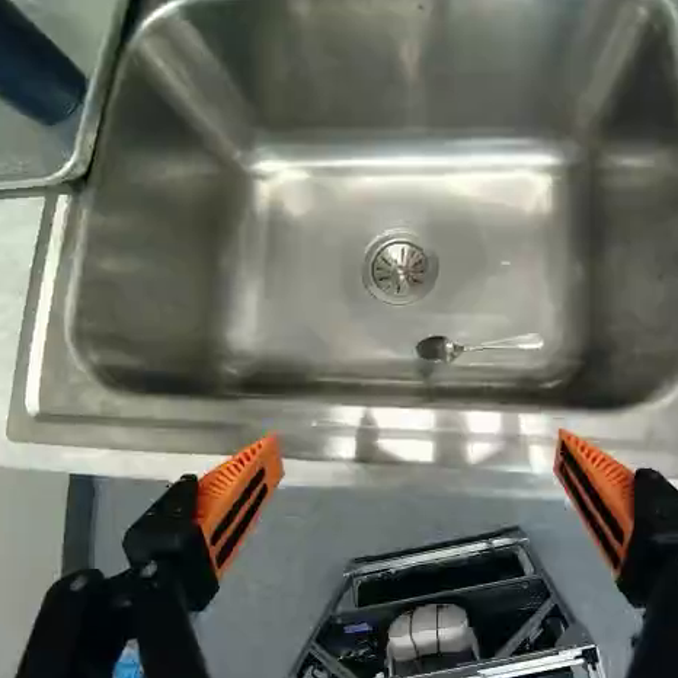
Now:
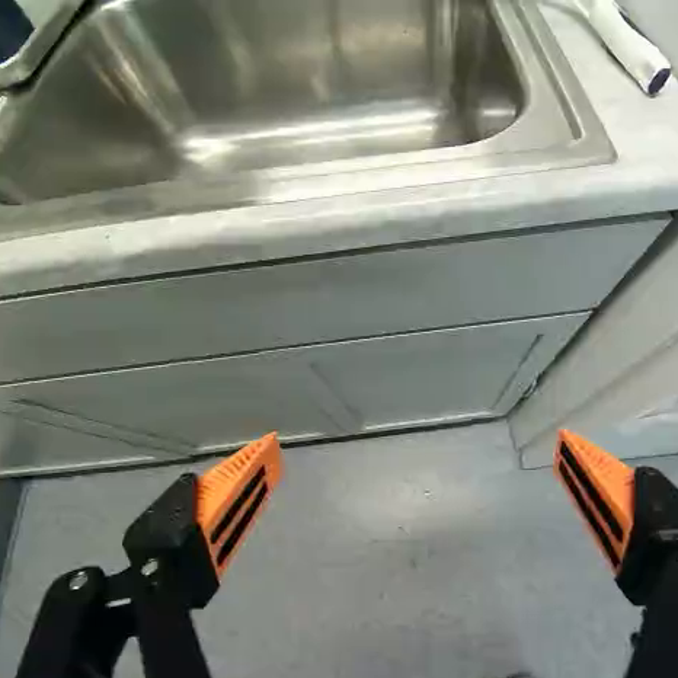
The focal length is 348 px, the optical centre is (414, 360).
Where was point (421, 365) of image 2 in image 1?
hidden
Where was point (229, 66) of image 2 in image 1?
[308, 87]
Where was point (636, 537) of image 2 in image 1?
on the gripper
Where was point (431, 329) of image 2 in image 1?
hidden
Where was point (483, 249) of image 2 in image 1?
hidden
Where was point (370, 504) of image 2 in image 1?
hidden
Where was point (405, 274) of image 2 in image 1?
hidden
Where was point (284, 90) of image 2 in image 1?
[373, 115]
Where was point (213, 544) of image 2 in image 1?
on the gripper
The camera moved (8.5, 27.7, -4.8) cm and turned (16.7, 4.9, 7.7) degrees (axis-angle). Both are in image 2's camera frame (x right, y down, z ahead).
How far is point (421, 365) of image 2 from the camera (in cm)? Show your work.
In image 1: hidden, so can't triangulate
Depth by eye: about 57.7 cm
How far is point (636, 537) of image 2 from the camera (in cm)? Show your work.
In image 1: it moves with the camera, so can't triangulate
Depth by eye: about 11.3 cm
